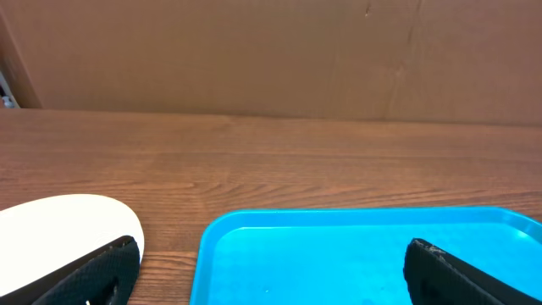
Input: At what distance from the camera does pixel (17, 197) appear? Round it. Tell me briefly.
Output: About 35 centimetres.
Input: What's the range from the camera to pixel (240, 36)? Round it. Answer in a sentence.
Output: It's about 53 centimetres away.
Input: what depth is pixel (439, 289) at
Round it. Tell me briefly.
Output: Estimated at 8 centimetres.
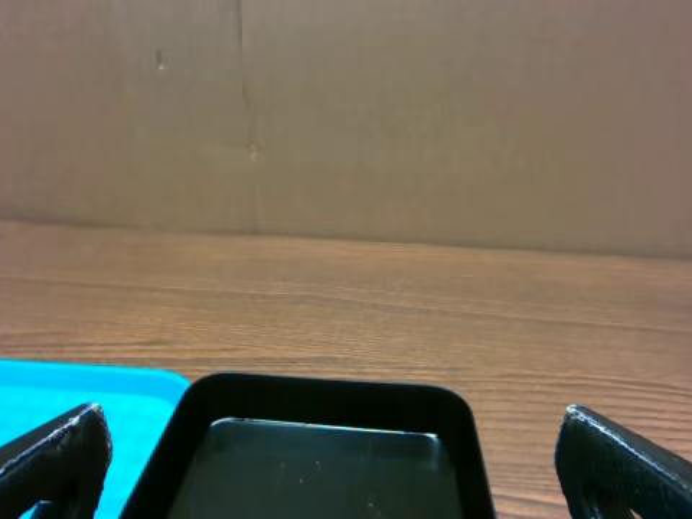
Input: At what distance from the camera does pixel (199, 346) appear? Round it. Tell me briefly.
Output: About 42 centimetres.
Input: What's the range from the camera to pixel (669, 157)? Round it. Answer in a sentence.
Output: It's about 57 centimetres away.
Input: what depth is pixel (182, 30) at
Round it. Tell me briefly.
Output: Estimated at 54 centimetres.
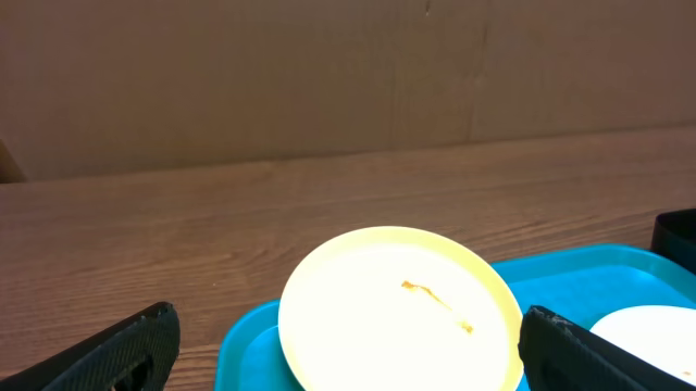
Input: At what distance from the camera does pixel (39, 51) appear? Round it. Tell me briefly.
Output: About 49 centimetres.
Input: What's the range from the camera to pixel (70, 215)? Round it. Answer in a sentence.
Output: It's about 48 centimetres away.
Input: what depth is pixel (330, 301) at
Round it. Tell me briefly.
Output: Estimated at 29 centimetres.
